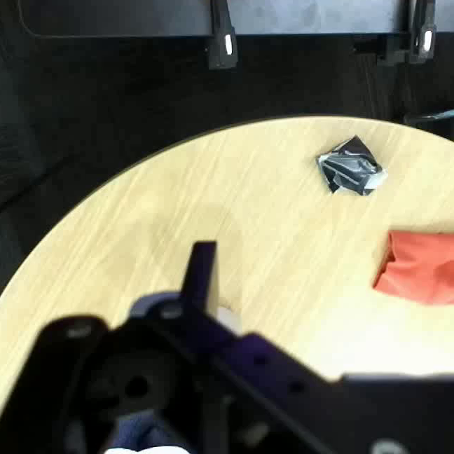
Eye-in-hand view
To bring the black cart into the middle of the view after focusing on the crumpled dark wrapper, should I tell the operator to pan right or left?

Left.

Were the photo reflected across its horizontal midline, where would the crumpled dark wrapper end up, left or right?

Right.

